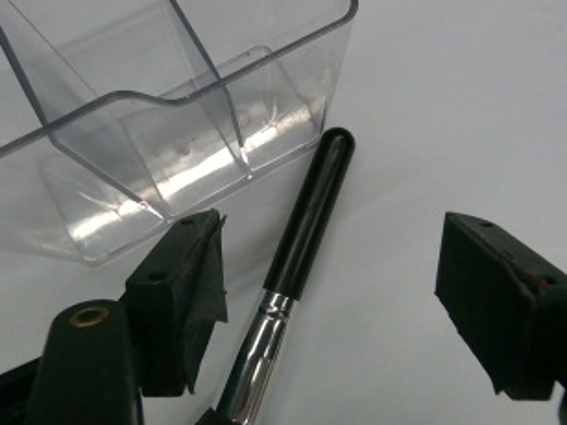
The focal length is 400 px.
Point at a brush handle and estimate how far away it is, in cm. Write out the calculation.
Position in the image: (296, 254)
Opposite edges: (281, 293), (341, 128)
Span in pixels = √((341 - 281)² + (293 - 128)²) = 176 px
Physical span ≈ 7.6 cm
Depth = focal length · physical span / span in pixels = 400 · 7.6 / 176 = 17.3 cm
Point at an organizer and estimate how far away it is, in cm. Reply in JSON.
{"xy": [205, 132], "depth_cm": 12.0}
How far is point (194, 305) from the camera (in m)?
0.08
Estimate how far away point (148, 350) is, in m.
0.07
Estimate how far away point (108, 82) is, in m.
0.19
